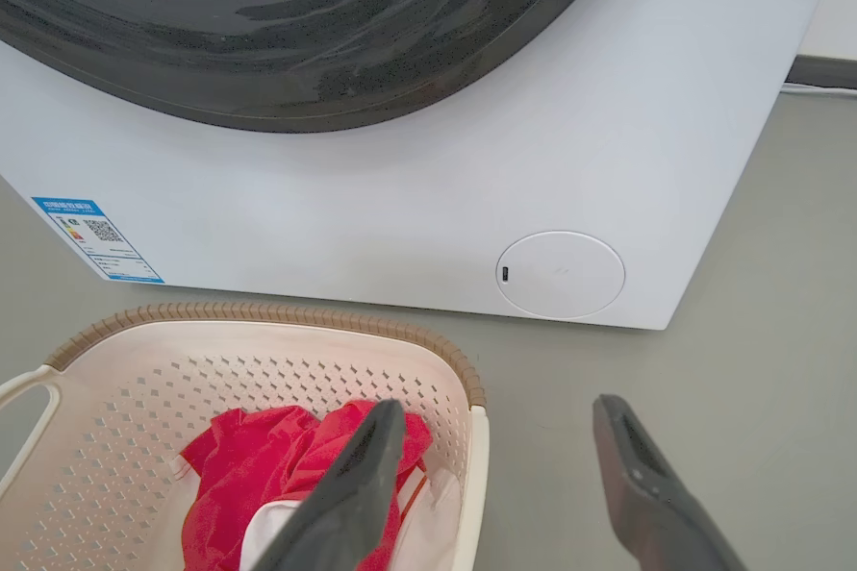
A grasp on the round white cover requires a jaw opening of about 0.107 meters.
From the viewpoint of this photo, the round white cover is 0.396 meters away.
